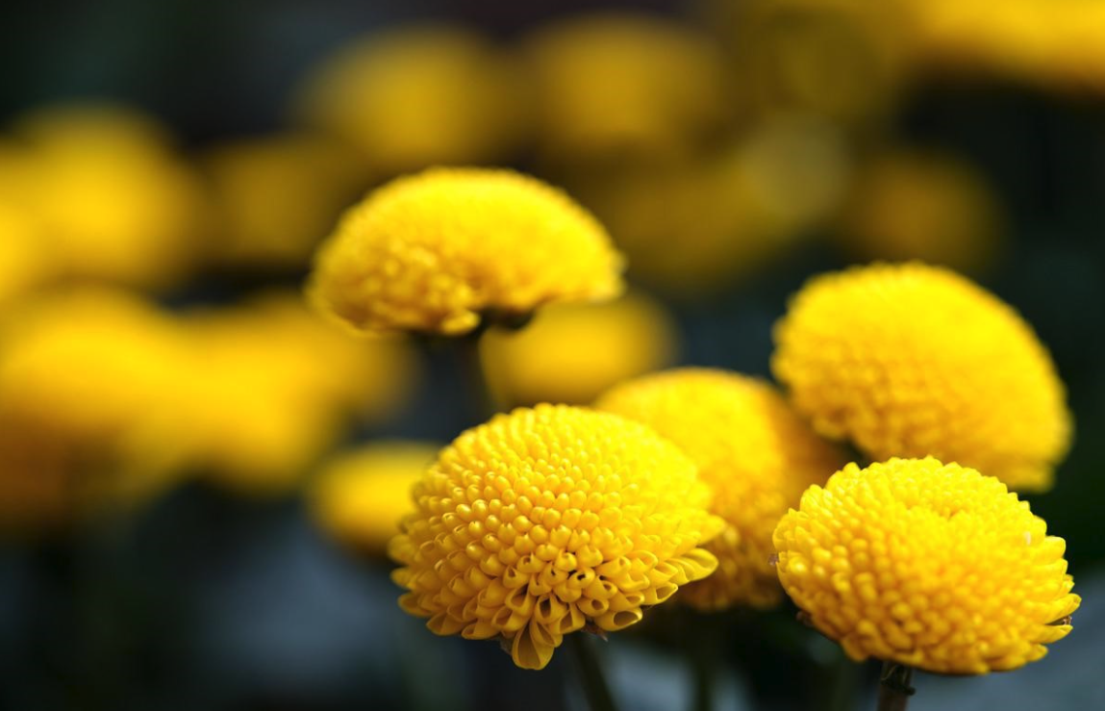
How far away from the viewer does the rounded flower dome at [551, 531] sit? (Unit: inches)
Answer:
7.8
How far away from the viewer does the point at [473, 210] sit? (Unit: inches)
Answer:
8.8
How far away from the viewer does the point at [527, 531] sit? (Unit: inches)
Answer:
7.8
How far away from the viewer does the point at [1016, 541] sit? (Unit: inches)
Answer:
7.6
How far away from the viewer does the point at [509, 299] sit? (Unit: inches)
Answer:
8.7
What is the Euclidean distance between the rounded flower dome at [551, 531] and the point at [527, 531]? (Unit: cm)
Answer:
0.3
